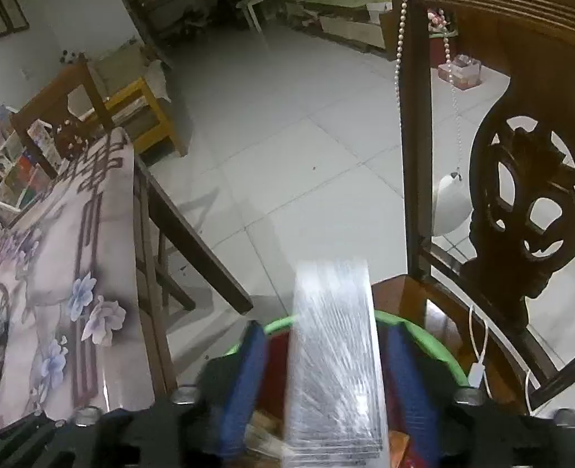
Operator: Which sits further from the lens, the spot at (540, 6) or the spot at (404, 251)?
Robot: the spot at (404, 251)
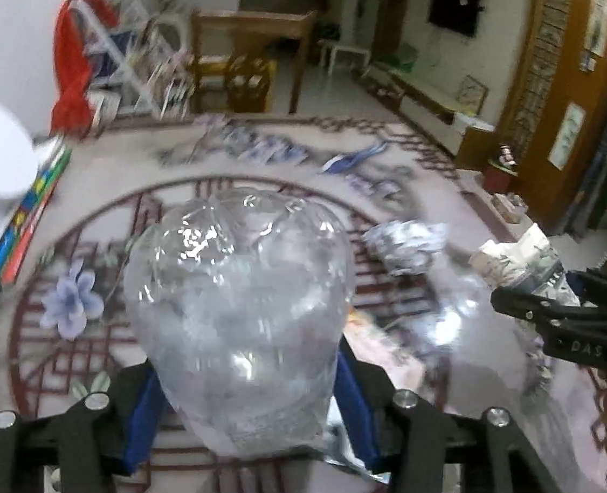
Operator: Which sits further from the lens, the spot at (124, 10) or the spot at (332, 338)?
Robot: the spot at (124, 10)
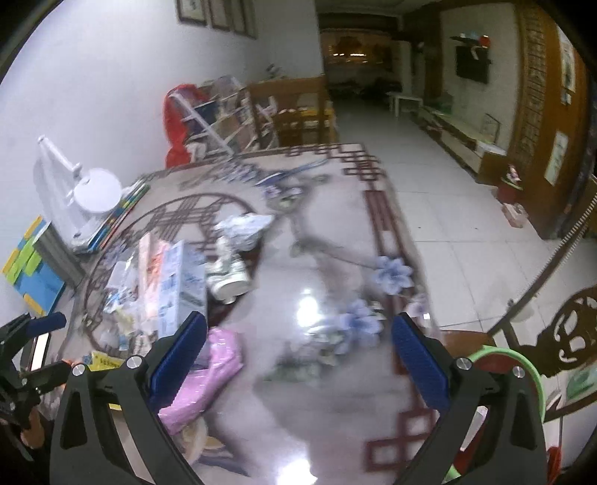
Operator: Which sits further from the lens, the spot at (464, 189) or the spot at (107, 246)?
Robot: the spot at (464, 189)
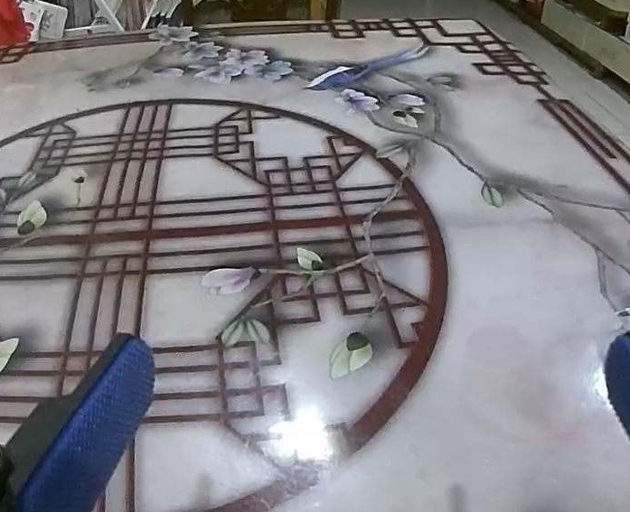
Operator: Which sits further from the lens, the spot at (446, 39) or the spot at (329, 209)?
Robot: the spot at (446, 39)
